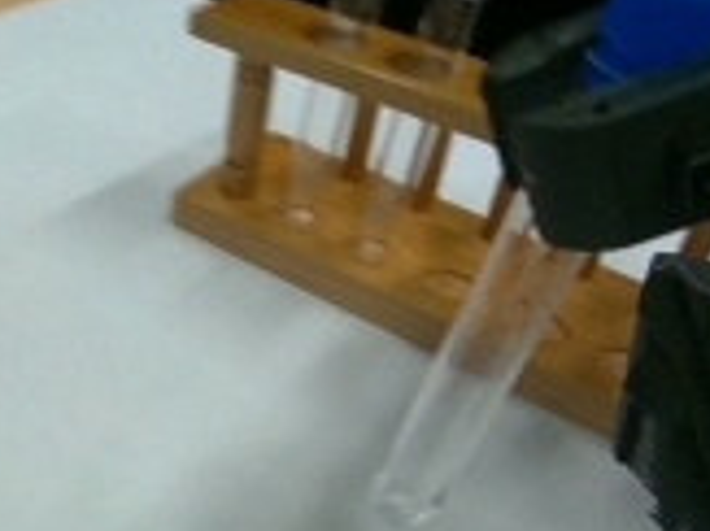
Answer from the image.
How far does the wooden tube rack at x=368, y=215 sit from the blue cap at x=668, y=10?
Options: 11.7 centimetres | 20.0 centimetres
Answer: 20.0 centimetres
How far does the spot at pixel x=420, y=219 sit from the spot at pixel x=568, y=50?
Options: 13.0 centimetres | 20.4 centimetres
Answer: 20.4 centimetres
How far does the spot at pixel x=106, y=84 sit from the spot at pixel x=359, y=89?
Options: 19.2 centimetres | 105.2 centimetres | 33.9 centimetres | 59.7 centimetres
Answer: 19.2 centimetres
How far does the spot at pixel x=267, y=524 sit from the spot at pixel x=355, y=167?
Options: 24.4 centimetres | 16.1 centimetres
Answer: 16.1 centimetres
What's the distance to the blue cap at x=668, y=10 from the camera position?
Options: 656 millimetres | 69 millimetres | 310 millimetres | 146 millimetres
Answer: 146 millimetres
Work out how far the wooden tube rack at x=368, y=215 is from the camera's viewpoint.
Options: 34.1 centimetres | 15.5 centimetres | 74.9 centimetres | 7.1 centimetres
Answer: 34.1 centimetres
